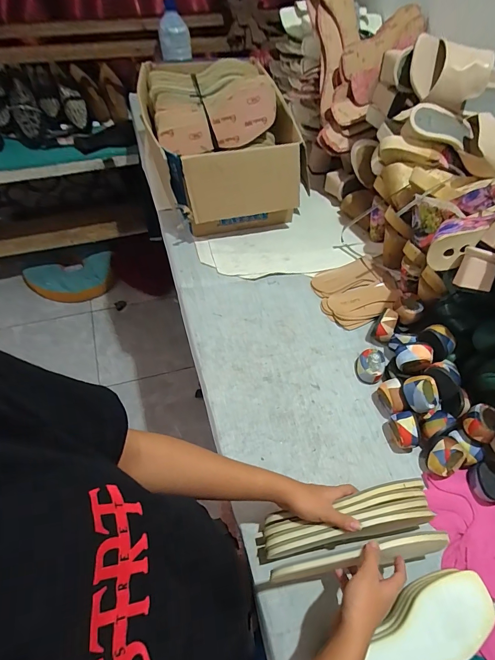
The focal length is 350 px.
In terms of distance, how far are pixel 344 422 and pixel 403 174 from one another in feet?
1.581

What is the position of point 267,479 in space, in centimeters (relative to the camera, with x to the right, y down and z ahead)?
(2.7, 19.4, 41.6)

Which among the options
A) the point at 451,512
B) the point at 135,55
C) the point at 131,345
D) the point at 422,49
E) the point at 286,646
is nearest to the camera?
the point at 286,646

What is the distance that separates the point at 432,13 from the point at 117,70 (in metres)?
0.952

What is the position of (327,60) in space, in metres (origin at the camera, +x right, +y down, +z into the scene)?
(0.186, -0.568, 0.854)

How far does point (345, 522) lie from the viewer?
1.346 ft

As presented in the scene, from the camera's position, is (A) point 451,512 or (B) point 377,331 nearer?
(A) point 451,512

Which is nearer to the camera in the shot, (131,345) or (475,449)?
(475,449)

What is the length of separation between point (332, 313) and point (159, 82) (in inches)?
23.82

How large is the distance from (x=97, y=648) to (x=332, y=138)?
91.6 centimetres

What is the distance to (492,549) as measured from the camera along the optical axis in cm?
44.0

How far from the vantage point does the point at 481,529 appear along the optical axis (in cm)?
45.9

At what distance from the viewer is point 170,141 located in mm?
788

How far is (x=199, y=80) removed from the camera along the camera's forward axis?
87.5 cm

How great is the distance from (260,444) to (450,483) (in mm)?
326

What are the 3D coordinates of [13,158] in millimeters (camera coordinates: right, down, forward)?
(-657, -467, 1191)

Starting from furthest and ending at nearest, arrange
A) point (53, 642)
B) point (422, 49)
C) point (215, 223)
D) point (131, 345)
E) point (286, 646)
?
point (131, 345) → point (215, 223) → point (422, 49) → point (286, 646) → point (53, 642)

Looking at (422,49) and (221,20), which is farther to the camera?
(221,20)

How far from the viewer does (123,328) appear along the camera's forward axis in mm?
1585

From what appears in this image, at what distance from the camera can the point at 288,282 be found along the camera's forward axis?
0.780m

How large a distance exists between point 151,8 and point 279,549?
156.3 cm

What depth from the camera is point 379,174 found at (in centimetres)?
74.9
